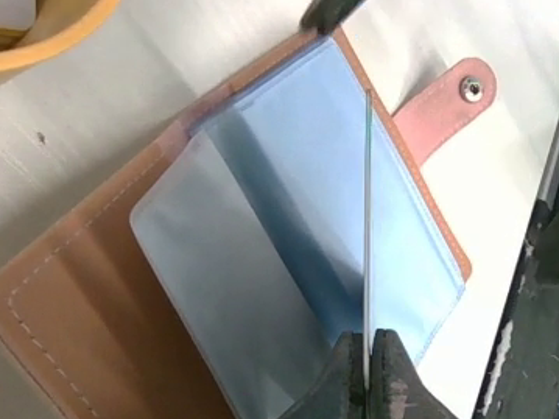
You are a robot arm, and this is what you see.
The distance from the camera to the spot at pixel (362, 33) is 235 mm.
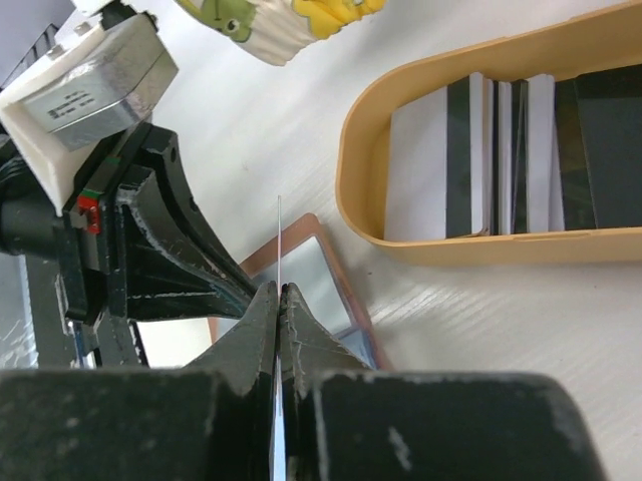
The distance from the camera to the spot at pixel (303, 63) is 334 mm.
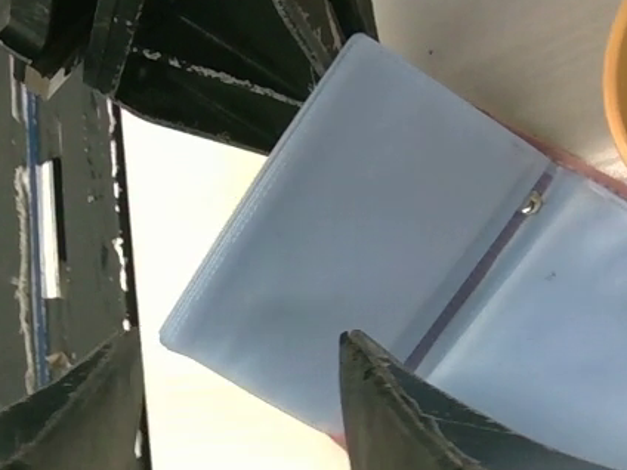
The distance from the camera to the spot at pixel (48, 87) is 153 mm.
